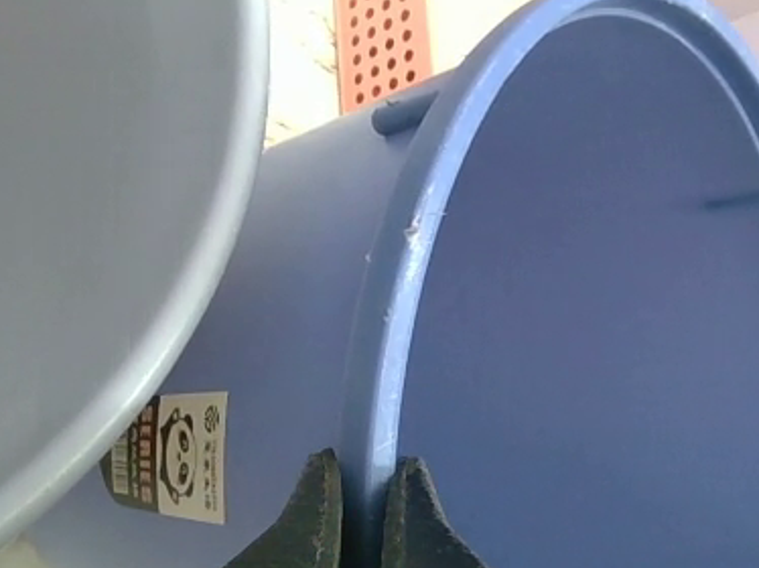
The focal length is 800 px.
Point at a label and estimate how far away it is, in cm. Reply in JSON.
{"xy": [165, 465], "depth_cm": 20.4}
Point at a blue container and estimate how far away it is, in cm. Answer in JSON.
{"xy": [534, 276], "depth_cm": 30.4}
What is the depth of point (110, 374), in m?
0.137
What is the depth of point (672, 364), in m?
0.310
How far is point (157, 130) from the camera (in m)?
0.173
